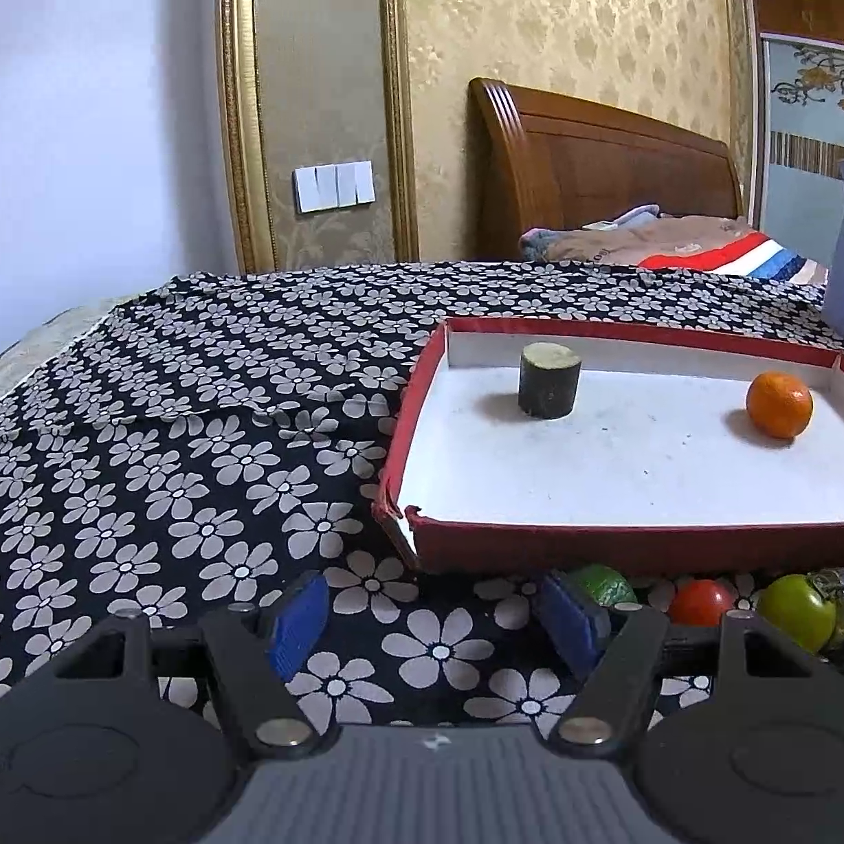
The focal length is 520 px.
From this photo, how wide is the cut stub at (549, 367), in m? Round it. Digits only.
0.03
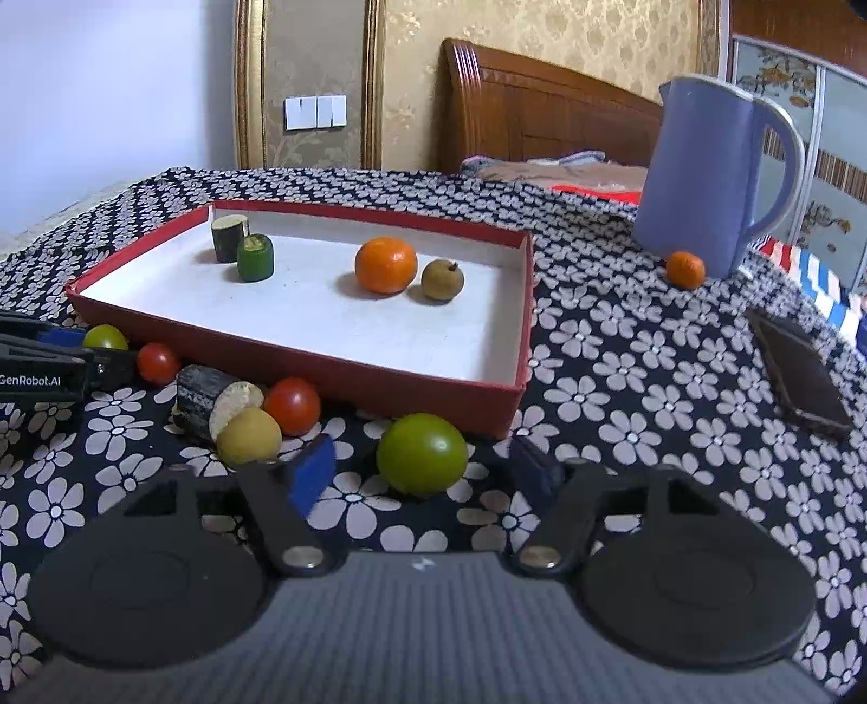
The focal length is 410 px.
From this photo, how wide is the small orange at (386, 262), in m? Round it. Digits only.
0.04
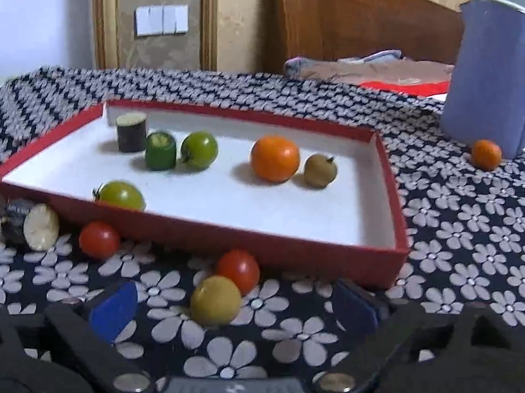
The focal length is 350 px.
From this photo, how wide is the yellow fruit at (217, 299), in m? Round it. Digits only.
0.03
